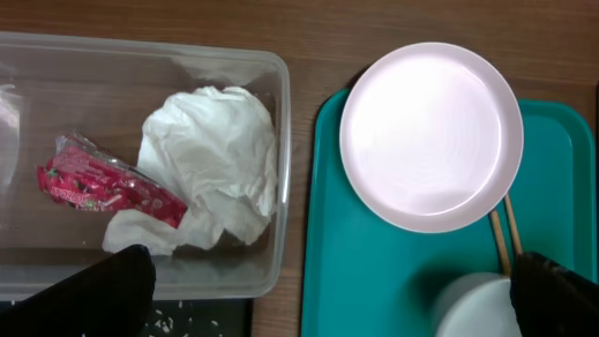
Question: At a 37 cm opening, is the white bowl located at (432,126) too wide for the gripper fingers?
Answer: no

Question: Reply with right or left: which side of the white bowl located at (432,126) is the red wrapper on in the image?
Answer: left

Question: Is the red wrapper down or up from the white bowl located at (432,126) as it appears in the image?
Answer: down

